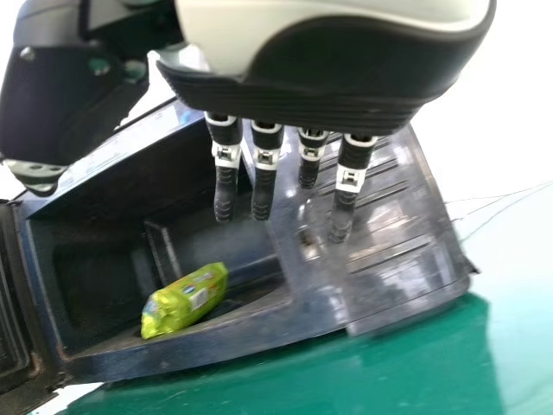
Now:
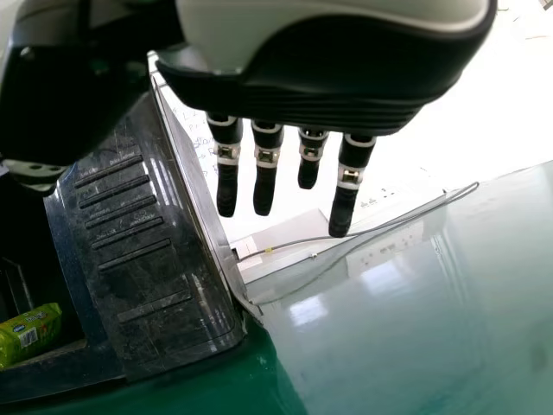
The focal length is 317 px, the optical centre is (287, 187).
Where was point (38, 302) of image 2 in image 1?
[188, 263]
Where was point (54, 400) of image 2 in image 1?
[235, 364]
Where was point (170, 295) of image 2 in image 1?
[405, 241]
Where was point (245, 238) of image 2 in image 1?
hidden
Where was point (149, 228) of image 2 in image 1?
[383, 173]
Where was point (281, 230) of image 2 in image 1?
hidden
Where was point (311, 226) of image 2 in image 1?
[459, 187]
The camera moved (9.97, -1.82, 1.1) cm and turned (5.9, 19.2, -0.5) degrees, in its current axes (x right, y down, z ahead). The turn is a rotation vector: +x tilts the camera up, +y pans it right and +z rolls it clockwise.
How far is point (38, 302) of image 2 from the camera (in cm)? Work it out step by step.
Match in image 1: (188, 263)
Lens distortion: too large to triangulate
Depth: about 44.4 cm
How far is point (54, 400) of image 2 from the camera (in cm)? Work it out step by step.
Match in image 1: (235, 364)
Lens distortion: too large to triangulate
Depth: about 21.6 cm
